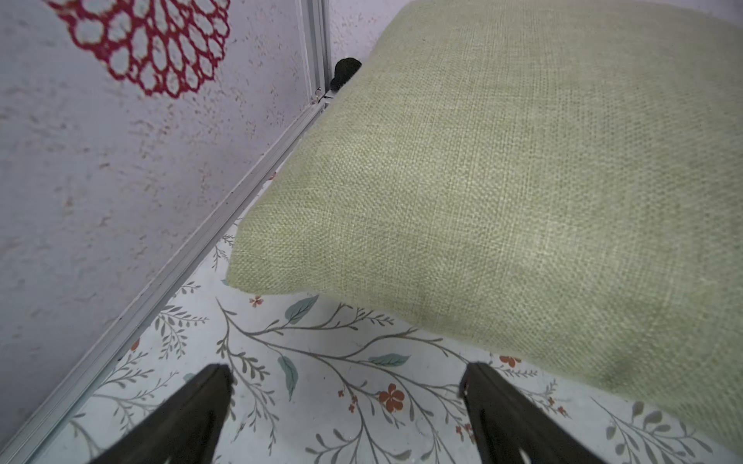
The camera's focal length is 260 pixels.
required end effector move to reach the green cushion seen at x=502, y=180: Right: 6.2 cm; up: 5.7 cm; forward: 4.3 cm
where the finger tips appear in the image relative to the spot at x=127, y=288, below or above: Below
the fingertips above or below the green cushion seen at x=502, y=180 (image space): Below
